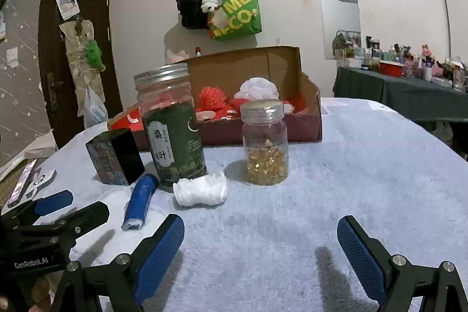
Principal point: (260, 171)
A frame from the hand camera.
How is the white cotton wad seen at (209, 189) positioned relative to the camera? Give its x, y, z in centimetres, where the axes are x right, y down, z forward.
-4.4, 2.5, 17.2

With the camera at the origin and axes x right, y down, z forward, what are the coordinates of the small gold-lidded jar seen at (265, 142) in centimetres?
0.6, -1.7, 18.0

